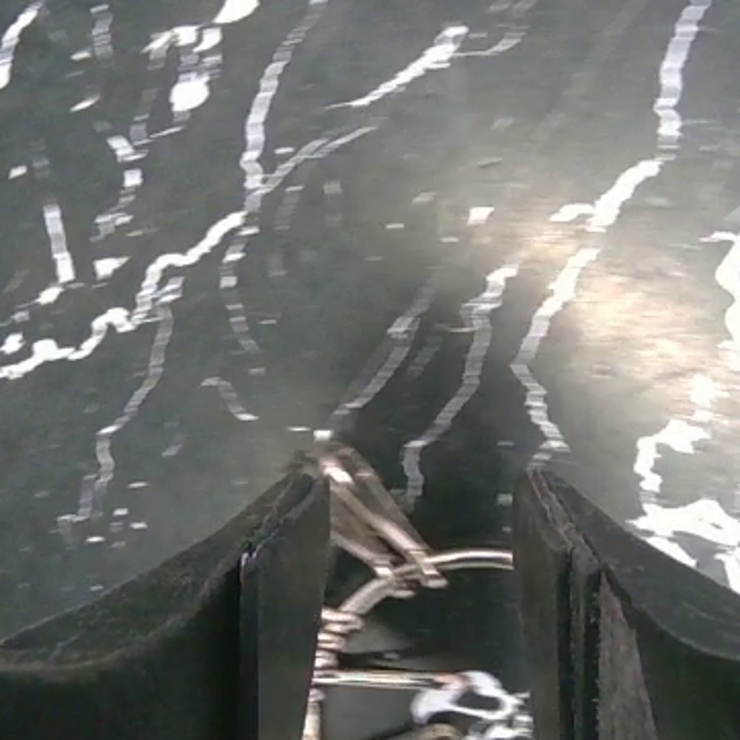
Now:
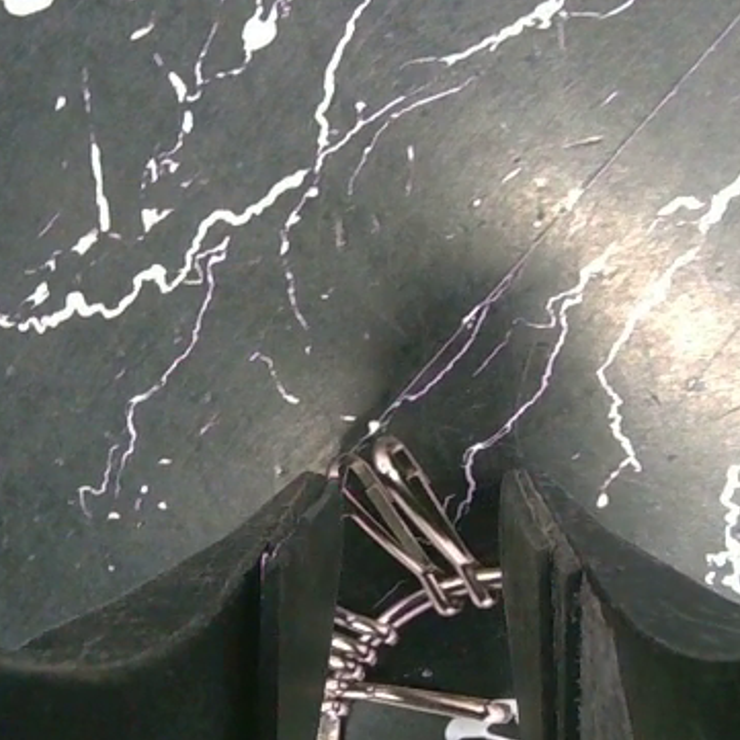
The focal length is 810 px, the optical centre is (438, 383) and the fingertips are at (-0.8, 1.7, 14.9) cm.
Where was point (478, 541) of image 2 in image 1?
[425, 529]
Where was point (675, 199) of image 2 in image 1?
[568, 207]
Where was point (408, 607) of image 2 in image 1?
[371, 595]
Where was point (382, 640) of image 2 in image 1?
[350, 627]
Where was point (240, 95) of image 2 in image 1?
[181, 150]
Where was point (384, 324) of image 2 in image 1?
[322, 342]
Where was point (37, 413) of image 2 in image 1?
[18, 452]
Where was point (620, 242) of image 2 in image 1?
[524, 249]
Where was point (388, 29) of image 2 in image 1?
[304, 82]
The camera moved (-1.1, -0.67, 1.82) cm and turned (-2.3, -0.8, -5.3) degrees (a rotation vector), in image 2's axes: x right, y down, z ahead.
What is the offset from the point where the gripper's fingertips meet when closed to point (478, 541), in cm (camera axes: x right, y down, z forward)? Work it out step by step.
Same point in image 1: (425, 529)
Lens distortion: small
Corrected for the turn = (425, 529) rotated by (2.3, 0.8, 5.3) degrees = (424, 494)
Parallax in x = 424 - 478 = -54 px
Pixels from centre = 424 - 438 = -14 px
Depth = (focal length × move right - pixels from centre × move ahead) / parallax = (810 × (-1.1) - (-14) × 1.82) / (-54) = (-891 - (-25.48)) / (-54) = -865.52 / (-54) = 16.0 cm
Right of the camera = (x - centre x) × depth / focal length = (478 - 438) × 16.0 / 810 = 0.8 cm
Down from the camera = (y - centre y) × depth / focal length = (541 - 383) × 16.0 / 810 = 3.1 cm
Offset = (right, down, depth) - fingertips = (0.8, 3.1, 16.0) - (-0.8, 1.7, 14.9) = (1.6, 1.4, 1.1) cm
Between the fingers? maybe
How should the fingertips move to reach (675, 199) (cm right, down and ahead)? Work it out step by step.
Same point in image 1: (568, 207)
Lens distortion: small
Corrected for the turn = (568, 207) rotated by (2.3, 0.8, 5.3) degrees = (598, 186)
Parallax in x = 598 - 675 = -77 px
Pixels from centre = 598 - 438 = 160 px
Depth = (focal length × move right - pixels from centre × move ahead) / parallax = (810 × (-1.1) - 160 × 1.82) / (-77) = (-891 - 291.2) / (-77) = -1182.2 / (-77) = 15.4 cm
Right of the camera = (x - centre x) × depth / focal length = (675 - 438) × 15.4 / 810 = 4.5 cm
Down from the camera = (y - centre y) × depth / focal length = (199 - 383) × 15.4 / 810 = -3.5 cm
Offset = (right, down, depth) - fingertips = (4.5, -3.5, 15.4) - (-0.8, 1.7, 14.9) = (5.3, -5.2, 0.5) cm
Between the fingers? no
